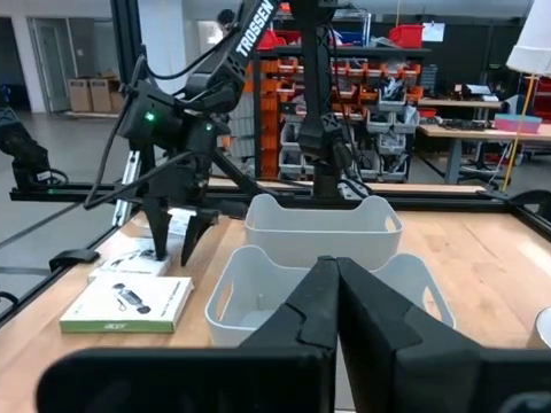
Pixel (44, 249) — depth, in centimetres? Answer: 240.1 centimetres.
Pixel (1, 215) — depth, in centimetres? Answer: 291.2 centimetres.
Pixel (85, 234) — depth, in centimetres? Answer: 260.6 centimetres.
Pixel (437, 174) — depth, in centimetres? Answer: 321.8 centimetres.
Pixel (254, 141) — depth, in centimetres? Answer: 260.8 centimetres.
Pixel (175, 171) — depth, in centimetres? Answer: 49.0 centimetres.
